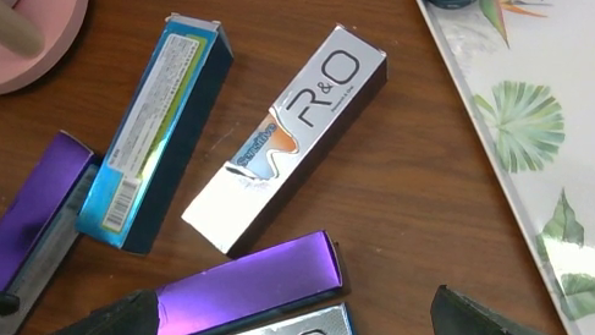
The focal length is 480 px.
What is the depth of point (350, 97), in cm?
34.4
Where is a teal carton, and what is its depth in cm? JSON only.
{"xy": [148, 155], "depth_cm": 37.1}
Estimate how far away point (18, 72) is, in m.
0.42
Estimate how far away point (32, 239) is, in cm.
37.4
